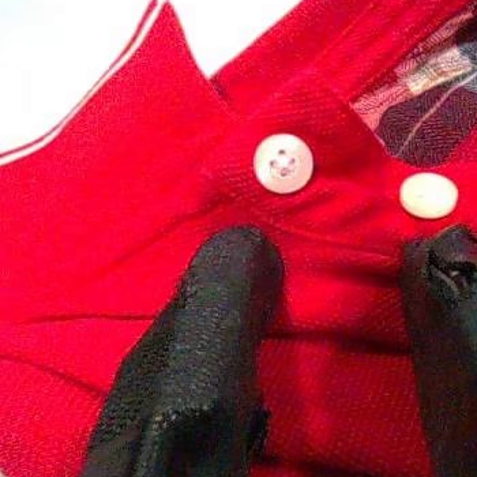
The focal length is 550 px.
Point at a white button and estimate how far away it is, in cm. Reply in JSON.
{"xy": [281, 160], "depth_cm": 10.7}
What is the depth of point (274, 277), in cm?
10.0
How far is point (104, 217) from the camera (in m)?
0.125
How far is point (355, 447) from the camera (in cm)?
8.8
